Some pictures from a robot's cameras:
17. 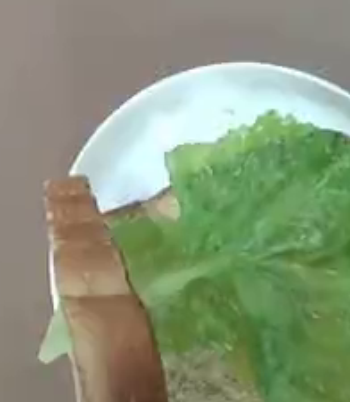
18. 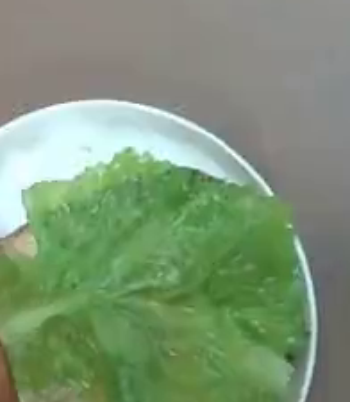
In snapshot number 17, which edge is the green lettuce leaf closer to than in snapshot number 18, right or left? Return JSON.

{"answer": "right"}

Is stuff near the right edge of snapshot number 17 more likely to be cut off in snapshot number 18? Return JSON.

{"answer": "no"}

